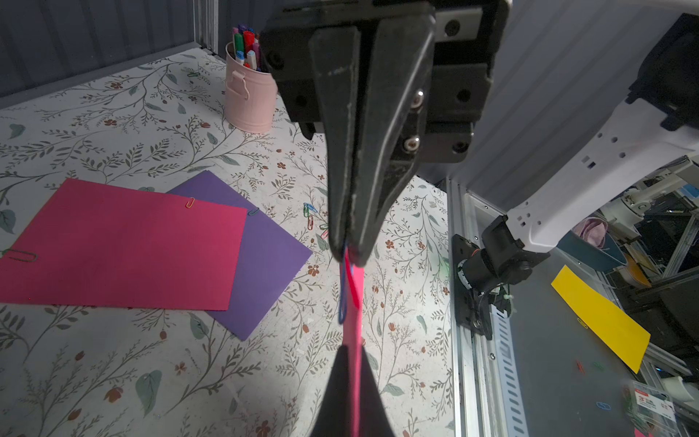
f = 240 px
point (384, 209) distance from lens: 102 millimeters.
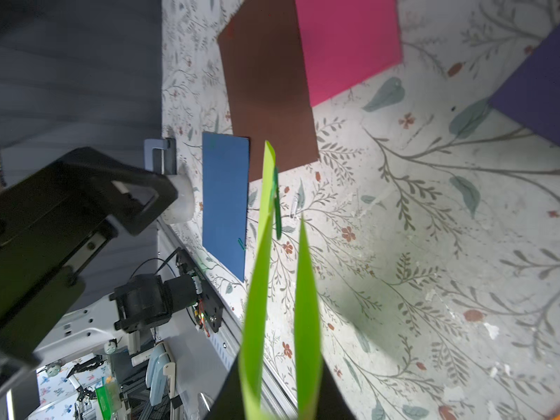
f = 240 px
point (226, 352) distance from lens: 449 millimeters.
